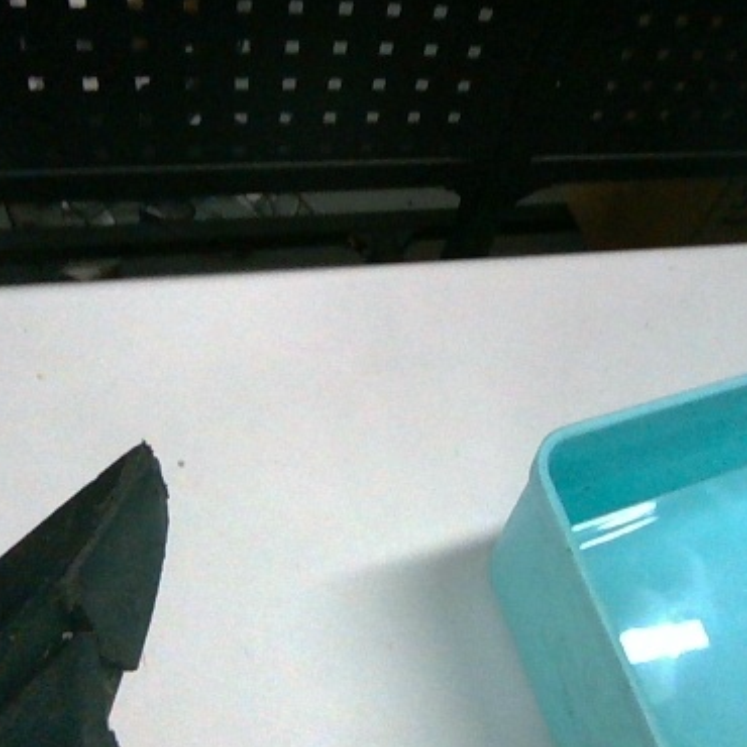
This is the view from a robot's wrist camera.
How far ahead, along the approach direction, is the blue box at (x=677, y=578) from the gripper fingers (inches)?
About 6.3in.

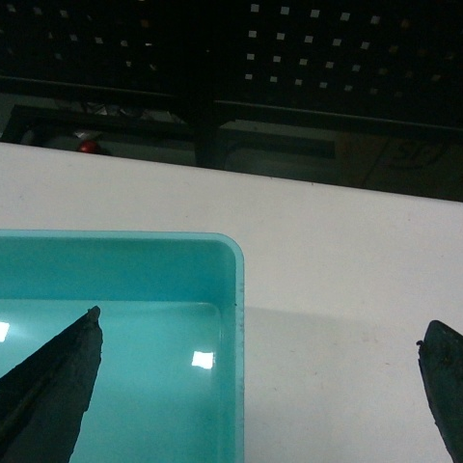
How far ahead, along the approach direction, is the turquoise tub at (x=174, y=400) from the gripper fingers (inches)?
About 3.3in.

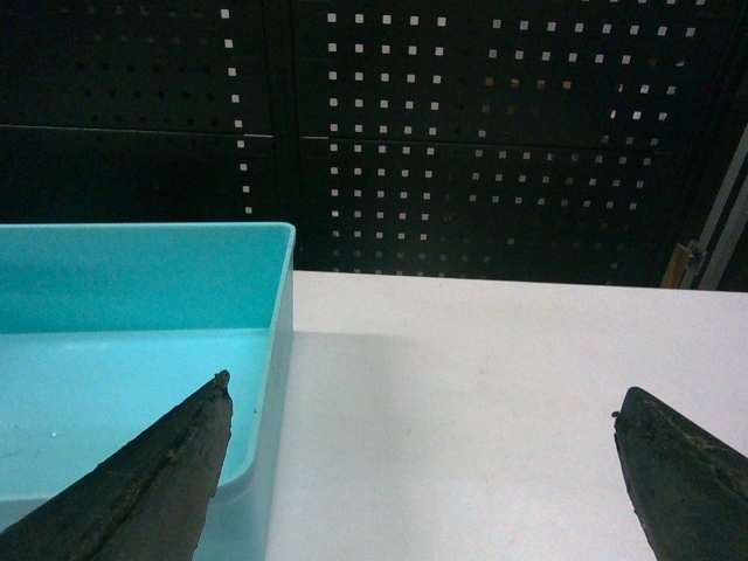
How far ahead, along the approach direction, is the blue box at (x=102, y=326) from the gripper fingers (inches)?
About 10.0in.

